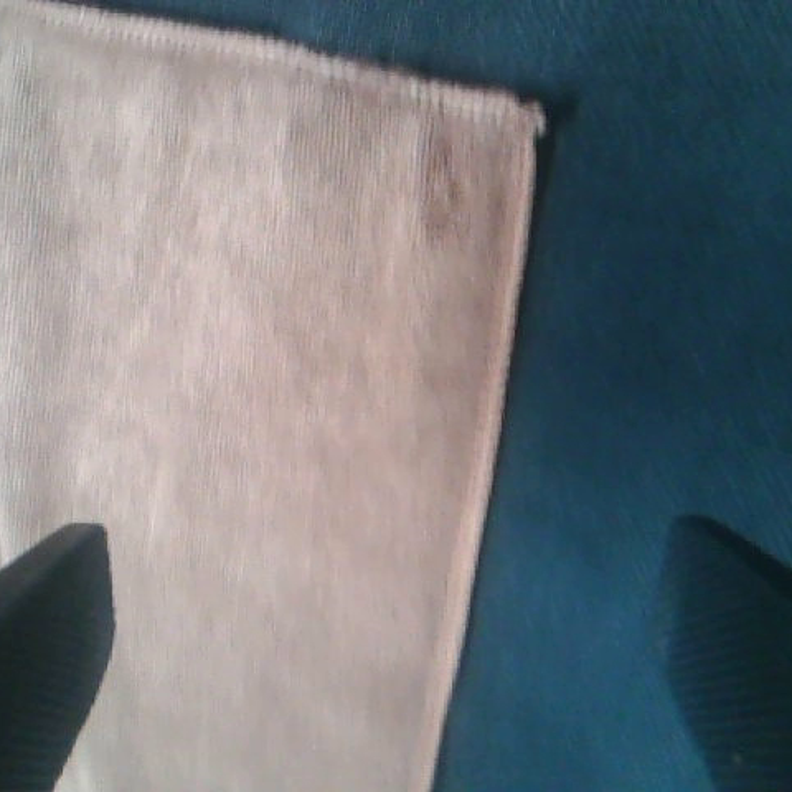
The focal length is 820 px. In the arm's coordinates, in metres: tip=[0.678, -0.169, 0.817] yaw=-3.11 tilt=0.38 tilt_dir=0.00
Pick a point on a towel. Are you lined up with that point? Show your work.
Towel: at (188, 276)
Going straight down, the gripper lands at: (504, 392)
Error right in the image ≈ -0.085 m
Error up in the image ≈ 0.019 m
Image right, in the arm's axes = (cos(yaw), sin(yaw)) = (cos(-3.11), sin(-3.11)) = (-1.000, -0.032)
Image up, in the arm's axes = (-sin(yaw), cos(yaw)) = (0.032, -1.000)
Move = error right · image right + error up · image up = -0.085 · (-1.000, -0.032) + 0.019 · (0.032, -1.000) = (0.086, -0.016) m
Goal = tip + move = (0.678, -0.169) + (0.086, -0.016) = (0.764, -0.185) m
Length of the move = √(0.086² + (-0.016)²) = 0.087 m
Lined up (within 0.02 m)? 0.087 ≥ 0.02, so no
